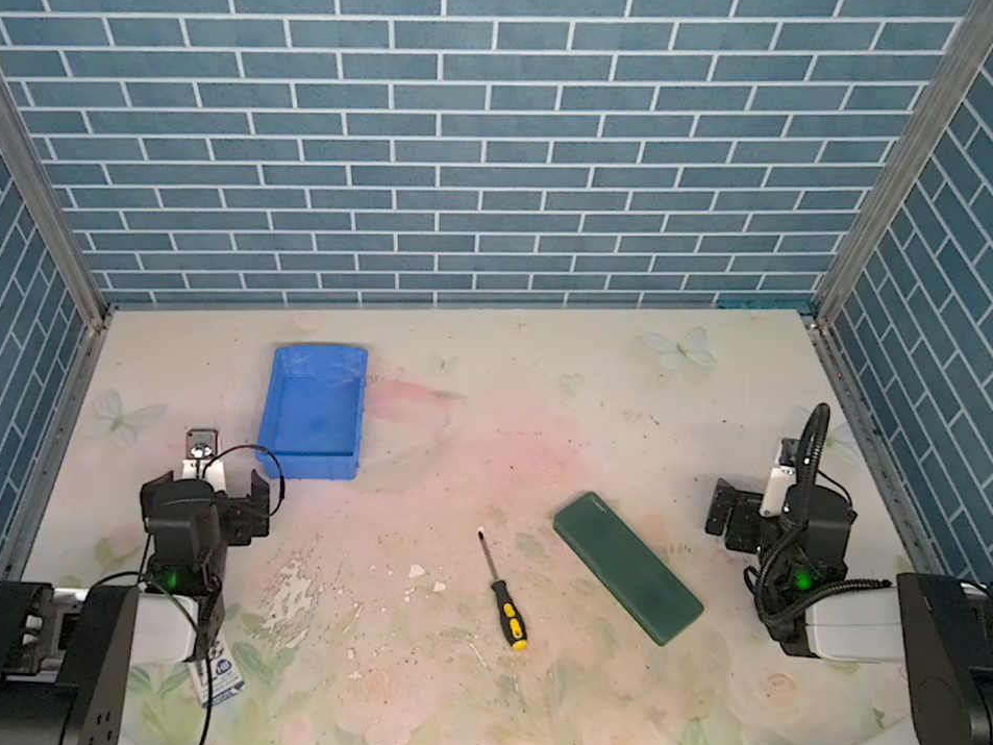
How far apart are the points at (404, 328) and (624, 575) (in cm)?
50.7
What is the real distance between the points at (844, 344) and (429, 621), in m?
0.822
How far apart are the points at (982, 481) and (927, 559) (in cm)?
14.7
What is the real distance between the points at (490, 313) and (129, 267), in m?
0.575
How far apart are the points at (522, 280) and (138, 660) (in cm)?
83.2
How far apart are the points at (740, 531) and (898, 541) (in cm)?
26.8
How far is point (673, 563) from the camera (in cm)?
96.2
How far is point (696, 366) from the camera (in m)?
1.169
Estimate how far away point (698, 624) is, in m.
0.908
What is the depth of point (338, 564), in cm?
95.4
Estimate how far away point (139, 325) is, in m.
1.216
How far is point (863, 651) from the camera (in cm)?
62.1
